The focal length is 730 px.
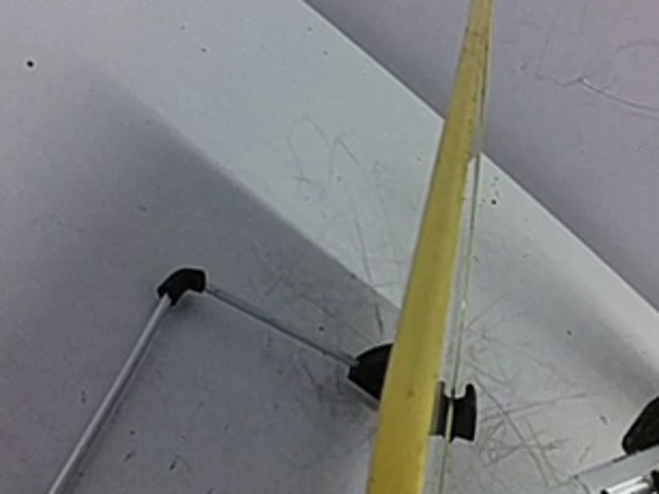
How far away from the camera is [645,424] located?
0.473 feet

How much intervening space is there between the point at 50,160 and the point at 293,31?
0.329m

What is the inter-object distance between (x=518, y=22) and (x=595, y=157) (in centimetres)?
14.8

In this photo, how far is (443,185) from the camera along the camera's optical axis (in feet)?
0.375

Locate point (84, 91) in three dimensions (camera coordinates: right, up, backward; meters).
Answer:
(-0.147, 0.091, -0.414)

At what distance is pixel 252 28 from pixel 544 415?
38.1 centimetres

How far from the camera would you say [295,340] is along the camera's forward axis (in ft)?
1.218

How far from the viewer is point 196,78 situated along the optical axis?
19.19 inches

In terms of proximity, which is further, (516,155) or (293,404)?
(516,155)

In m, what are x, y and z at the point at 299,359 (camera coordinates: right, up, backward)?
(-0.015, -0.056, -0.364)

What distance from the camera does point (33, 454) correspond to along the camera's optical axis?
0.826 feet

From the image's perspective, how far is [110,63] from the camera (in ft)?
1.462

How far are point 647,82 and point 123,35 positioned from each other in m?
0.454

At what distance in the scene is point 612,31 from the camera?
0.610 meters

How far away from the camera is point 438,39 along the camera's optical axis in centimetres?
68.5

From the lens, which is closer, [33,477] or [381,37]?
[33,477]

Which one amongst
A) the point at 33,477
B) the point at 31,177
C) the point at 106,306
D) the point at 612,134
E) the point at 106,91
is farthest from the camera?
the point at 612,134
